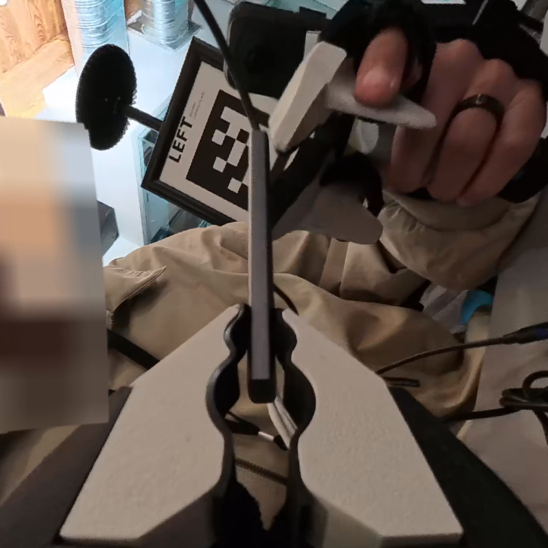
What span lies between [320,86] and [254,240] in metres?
0.066

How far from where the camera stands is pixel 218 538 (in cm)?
6.8

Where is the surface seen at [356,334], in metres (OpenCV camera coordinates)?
(0.081, 0.064, 0.388)

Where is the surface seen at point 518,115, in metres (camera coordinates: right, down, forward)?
(0.116, -0.070, 0.211)

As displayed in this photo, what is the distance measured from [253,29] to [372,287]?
0.825ft

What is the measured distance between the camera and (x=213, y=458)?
7.1cm

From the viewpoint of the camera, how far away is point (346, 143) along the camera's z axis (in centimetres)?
23.5

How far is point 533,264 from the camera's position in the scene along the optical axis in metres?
0.283

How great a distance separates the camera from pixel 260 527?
0.299 meters

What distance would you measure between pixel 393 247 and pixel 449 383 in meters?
0.133

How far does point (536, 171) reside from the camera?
0.750 ft

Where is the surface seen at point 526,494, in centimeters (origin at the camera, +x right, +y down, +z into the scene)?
(11.6, 10.2, 16.9)

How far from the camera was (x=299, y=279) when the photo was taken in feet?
1.427

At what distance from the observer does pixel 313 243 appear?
19.13 inches

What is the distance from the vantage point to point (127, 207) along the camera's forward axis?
3927mm
